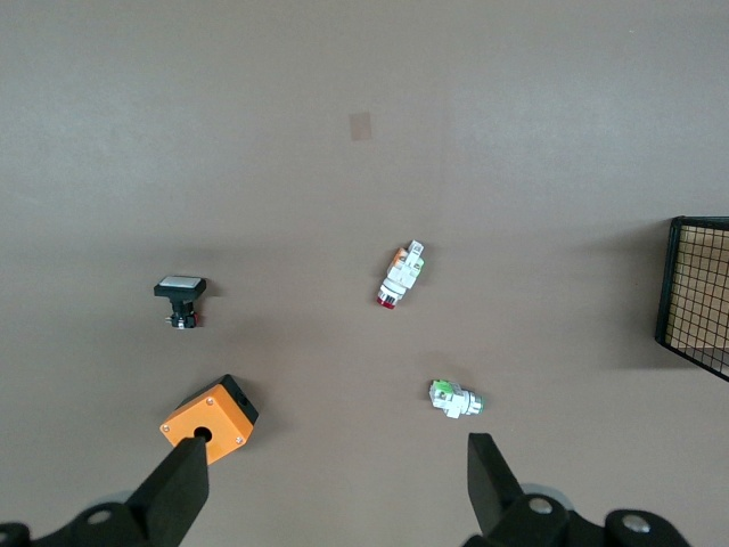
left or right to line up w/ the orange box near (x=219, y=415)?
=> Left
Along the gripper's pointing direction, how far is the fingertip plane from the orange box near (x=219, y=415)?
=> 13.0 in
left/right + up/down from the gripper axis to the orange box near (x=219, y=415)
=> Left: 6.3 in and down: 4.9 in
